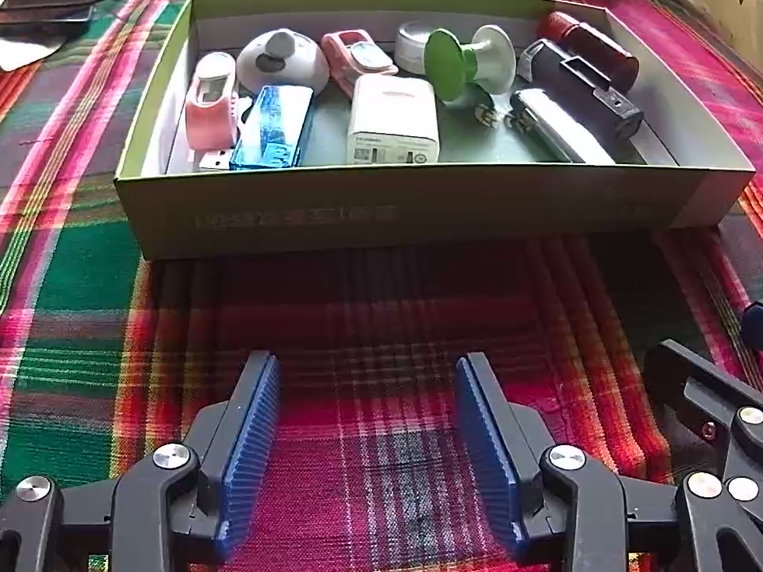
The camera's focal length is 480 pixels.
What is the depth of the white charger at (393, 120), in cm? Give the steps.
Actual span: about 3.2 cm
Edge pixels: (350, 120), (437, 120)
Span in the image = 437 - 350 = 87 px
Distance from the camera = focal length * actual span / span in the image = 480 * 3.2 / 87 = 17.7 cm
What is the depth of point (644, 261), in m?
0.163
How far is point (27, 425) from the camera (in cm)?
10.8
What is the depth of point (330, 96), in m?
0.209
